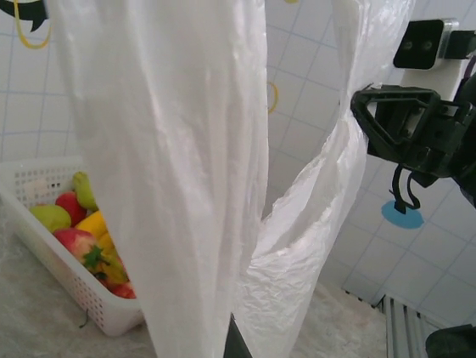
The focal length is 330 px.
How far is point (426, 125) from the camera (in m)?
0.289
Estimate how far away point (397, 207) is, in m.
0.701
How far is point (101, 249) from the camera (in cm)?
43.3
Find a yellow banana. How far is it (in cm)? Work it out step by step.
Pixel: (94, 224)
Edges: (86, 218), (100, 237)
Size in pixels = √((100 − 86)² + (237 − 218)²) = 24 px
Actual size ≈ 3.7 cm
Depth = focal length × actual size ÷ size in pixels = 330 × 3.7 ÷ 24 = 50.9 cm
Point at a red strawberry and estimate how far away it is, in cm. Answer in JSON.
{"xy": [67, 200], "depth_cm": 57.1}
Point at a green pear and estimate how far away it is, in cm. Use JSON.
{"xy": [53, 216], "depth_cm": 50.3}
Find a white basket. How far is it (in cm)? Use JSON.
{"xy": [26, 183], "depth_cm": 55.0}
